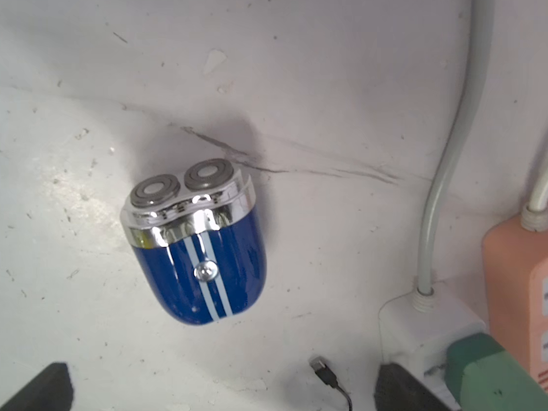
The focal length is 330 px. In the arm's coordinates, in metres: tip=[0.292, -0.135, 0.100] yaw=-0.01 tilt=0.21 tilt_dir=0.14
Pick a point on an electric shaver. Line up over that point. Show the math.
Electric shaver: at (199, 253)
Where the gripper would land: (206, 276)
Gap right in the picture ≈ -0.002 m
Gap up in the picture ≈ 0.011 m
Picture right, in the arm's axes = (cos(yaw), sin(yaw)) = (cos(-0.01), sin(-0.01)) = (1.000, -0.010)
Picture up, in the arm's axes = (-sin(yaw), cos(yaw)) = (0.010, 1.000)
Move = gap right · picture right + gap up · picture up = -0.002 · (1.000, -0.010) + 0.011 · (0.010, 1.000) = (-0.002, 0.011) m
New position = tip + move = (0.292, -0.135) + (-0.002, 0.011) = (0.290, -0.124) m
Length of the move = √((-0.002)² + 0.011²) = 0.011 m
Lined up before moving (within 0.02 m)? 0.011 < 0.02, so yes
